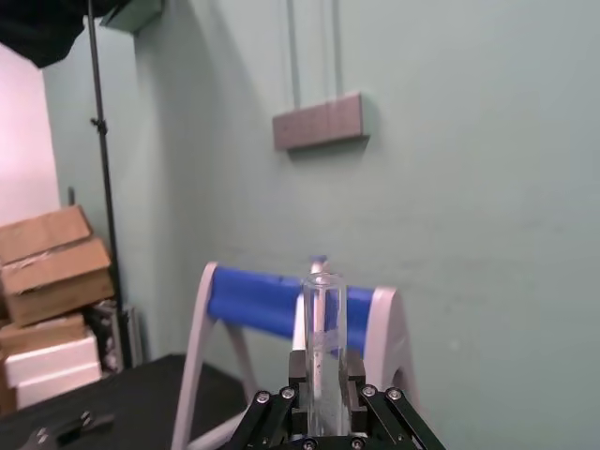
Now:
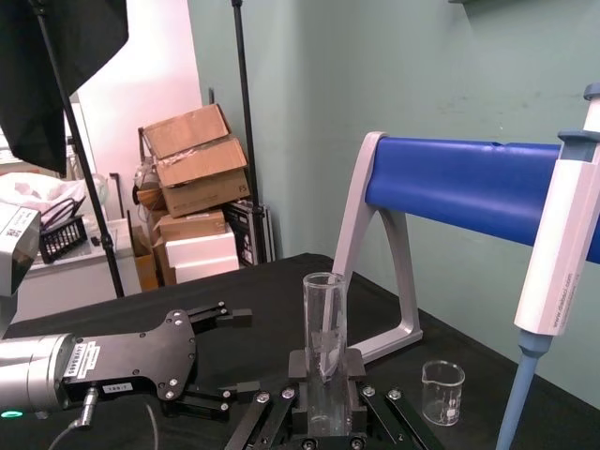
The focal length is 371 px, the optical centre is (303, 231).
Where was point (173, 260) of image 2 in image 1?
[16, 377]
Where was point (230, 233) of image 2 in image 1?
[90, 338]
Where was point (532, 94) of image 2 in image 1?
[336, 217]
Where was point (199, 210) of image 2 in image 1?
[53, 315]
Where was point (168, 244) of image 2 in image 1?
[9, 359]
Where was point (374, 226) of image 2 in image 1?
hidden
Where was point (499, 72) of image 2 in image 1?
[314, 201]
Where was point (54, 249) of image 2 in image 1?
out of view
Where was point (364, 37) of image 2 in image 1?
[217, 163]
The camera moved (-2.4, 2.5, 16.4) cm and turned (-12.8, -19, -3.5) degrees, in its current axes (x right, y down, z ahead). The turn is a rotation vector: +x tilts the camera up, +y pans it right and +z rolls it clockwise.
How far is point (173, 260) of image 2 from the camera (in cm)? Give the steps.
In image 1: (16, 377)
Lens distortion: small
With the camera's turn undone = (16, 377) rotated by (12.8, 19, 3.5) degrees = (182, 261)
Parallax in x = 182 - 173 = 9 px, too small to triangulate
Estimated depth ≈ 167.8 cm
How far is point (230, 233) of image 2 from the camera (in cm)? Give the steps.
In image 1: (90, 338)
Lens distortion: small
With the camera's turn undone = (90, 338) rotated by (12.8, 19, 3.5) degrees = (233, 237)
Parallax in y = 237 - 233 = 4 px, too small to triangulate
Estimated depth ≈ 174.6 cm
